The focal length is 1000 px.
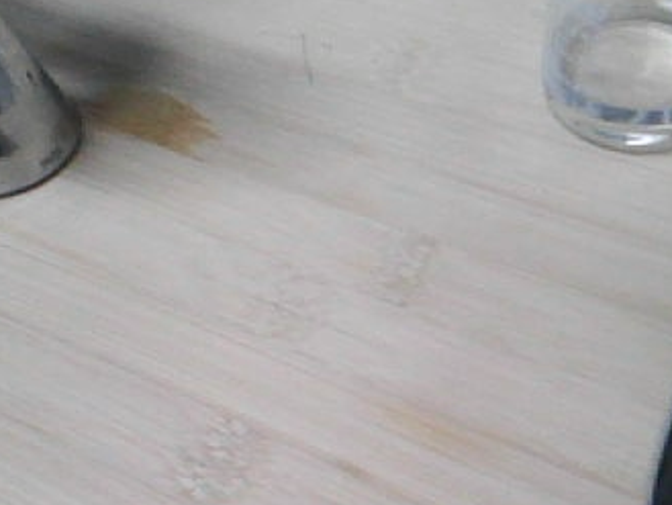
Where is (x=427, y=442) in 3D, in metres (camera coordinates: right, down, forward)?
(0.018, 0.038, 0.200)

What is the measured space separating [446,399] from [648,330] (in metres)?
0.046

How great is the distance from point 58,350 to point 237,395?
43mm

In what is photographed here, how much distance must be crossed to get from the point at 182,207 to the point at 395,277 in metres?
0.056

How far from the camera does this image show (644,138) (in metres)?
0.238

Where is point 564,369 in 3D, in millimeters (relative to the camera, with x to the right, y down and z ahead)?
(47, 24, 208)

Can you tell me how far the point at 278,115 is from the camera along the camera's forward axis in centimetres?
26.0

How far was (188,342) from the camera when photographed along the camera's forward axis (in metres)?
0.219

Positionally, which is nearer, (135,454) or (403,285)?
(135,454)

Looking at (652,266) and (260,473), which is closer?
(260,473)

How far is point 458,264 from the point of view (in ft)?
0.743

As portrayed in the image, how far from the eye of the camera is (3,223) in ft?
0.801

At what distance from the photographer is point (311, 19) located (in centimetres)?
28.1

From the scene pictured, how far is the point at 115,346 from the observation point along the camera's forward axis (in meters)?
0.220

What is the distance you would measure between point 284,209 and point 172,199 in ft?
0.093

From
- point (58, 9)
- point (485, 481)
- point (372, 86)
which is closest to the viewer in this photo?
point (485, 481)

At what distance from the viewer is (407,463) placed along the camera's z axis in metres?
0.198

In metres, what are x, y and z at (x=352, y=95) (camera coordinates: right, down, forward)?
(0.004, -0.041, 0.261)

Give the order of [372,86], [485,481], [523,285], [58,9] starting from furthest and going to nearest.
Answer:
1. [58,9]
2. [372,86]
3. [523,285]
4. [485,481]

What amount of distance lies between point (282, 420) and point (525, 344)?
0.177 ft

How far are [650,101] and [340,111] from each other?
0.075 meters

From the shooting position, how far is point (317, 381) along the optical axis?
211mm
